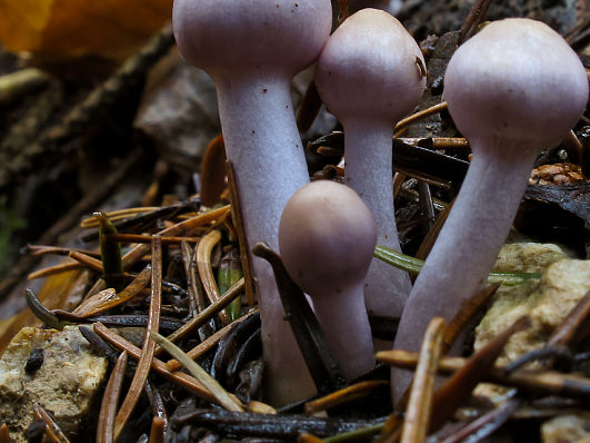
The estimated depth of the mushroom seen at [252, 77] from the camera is 0.095 m.
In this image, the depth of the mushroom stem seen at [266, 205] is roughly 0.096 m.
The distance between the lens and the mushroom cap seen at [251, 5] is 0.090 m.
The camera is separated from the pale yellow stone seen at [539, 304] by 0.088 m.
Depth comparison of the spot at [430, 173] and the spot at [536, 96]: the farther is the spot at [430, 173].
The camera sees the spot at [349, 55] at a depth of 0.094 m.
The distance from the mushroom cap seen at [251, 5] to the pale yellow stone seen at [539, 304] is 0.039 m.
